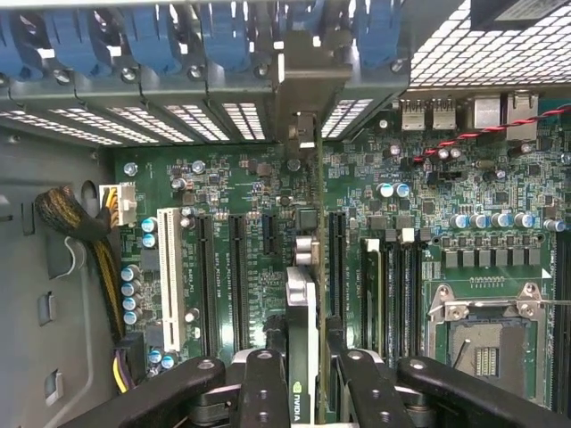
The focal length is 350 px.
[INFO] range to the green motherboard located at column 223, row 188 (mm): 216
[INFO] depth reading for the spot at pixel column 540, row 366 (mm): 224
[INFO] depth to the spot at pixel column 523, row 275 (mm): 220
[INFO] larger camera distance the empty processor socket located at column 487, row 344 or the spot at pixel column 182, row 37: empty processor socket located at column 487, row 344
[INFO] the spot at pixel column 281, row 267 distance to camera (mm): 219
